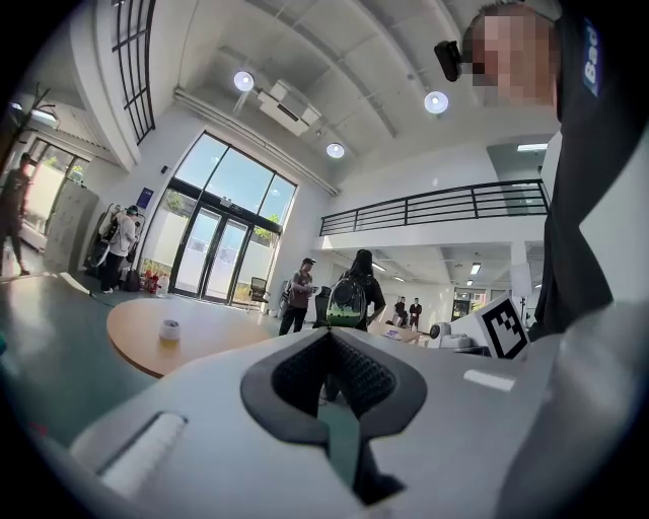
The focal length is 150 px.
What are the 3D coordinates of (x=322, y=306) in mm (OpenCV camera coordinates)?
(-69, 935, 2568)

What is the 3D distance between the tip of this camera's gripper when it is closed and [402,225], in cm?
356.3

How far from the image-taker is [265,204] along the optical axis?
13.983 ft

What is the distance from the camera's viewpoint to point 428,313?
5614mm

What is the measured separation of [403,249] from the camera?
10.895ft

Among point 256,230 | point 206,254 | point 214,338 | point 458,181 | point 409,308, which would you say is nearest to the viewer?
point 214,338

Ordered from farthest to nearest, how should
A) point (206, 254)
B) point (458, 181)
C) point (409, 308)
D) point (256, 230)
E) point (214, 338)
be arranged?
point (409, 308), point (256, 230), point (206, 254), point (458, 181), point (214, 338)

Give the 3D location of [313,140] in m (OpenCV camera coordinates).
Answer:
(-0.435, -3.749, 4.380)

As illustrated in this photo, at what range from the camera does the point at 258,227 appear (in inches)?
162.51

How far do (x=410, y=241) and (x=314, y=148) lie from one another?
4.429 m

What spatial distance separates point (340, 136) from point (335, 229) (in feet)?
9.974

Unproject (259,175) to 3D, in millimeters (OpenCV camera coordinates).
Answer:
(-2045, -2334, 4093)

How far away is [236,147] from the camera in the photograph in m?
3.488

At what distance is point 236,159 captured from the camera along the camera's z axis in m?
3.598

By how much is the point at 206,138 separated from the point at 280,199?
286.2 centimetres

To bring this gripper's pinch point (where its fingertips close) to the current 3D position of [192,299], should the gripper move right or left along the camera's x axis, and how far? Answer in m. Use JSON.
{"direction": "left", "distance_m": 3.190}

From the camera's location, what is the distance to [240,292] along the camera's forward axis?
12.291 feet

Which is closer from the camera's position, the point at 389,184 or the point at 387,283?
the point at 389,184

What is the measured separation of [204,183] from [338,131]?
13.430 ft

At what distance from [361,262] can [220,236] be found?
368.1 cm

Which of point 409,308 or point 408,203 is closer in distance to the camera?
point 408,203

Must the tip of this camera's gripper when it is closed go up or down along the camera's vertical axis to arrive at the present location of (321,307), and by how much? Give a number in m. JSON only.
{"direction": "down", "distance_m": 0.896}

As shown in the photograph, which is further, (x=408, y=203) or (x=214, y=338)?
(x=408, y=203)

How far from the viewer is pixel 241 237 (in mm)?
3818

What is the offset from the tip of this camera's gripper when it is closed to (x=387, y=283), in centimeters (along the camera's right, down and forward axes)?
(279.3, 134.1, 655.6)

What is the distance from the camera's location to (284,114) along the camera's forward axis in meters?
2.929

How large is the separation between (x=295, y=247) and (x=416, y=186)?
147.88 inches
